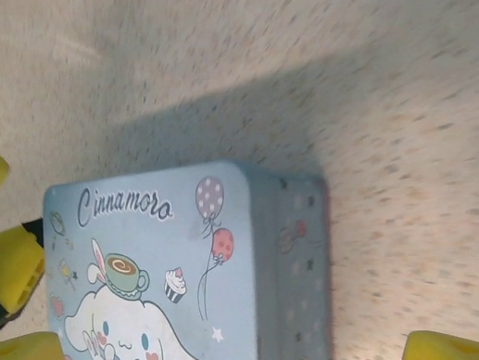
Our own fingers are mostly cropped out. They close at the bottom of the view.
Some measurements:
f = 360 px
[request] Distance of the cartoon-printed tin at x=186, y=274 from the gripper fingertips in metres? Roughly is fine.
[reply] 0.07 meters
